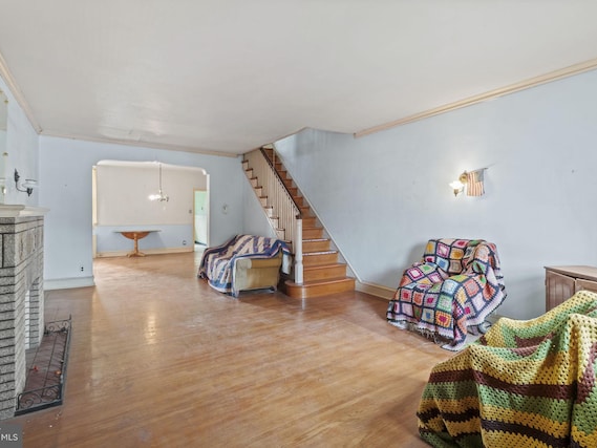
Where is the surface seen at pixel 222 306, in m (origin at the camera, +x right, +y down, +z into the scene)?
(-1.04, 1.14, 4.36)

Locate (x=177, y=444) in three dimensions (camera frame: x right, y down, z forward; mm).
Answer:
(-669, 1218, 1747)

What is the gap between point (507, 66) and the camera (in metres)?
2.97

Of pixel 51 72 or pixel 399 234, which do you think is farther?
pixel 399 234

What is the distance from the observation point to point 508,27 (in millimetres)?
2348

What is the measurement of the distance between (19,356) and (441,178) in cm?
446

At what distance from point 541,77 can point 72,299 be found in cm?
634

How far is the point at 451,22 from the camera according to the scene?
2.26m

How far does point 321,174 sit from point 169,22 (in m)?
4.19

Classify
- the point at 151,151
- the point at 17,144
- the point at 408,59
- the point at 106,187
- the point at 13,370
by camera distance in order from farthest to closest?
1. the point at 106,187
2. the point at 151,151
3. the point at 17,144
4. the point at 408,59
5. the point at 13,370

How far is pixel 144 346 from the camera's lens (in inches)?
118

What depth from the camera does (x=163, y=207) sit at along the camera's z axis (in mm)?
10069

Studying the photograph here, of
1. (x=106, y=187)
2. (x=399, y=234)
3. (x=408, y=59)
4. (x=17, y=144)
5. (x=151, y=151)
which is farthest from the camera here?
(x=106, y=187)

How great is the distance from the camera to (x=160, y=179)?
9834 mm

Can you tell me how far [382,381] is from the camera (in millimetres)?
2480

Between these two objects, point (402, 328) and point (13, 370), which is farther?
point (402, 328)

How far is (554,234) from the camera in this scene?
3.21 metres

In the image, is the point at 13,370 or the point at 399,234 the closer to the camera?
the point at 13,370

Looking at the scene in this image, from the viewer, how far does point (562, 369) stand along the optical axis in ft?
4.29

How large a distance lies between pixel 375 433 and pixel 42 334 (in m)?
3.25

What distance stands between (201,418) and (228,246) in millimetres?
4476

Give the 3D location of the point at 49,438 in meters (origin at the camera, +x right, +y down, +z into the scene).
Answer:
(-1.41, 1.21, 1.76)

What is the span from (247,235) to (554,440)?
5.63 metres
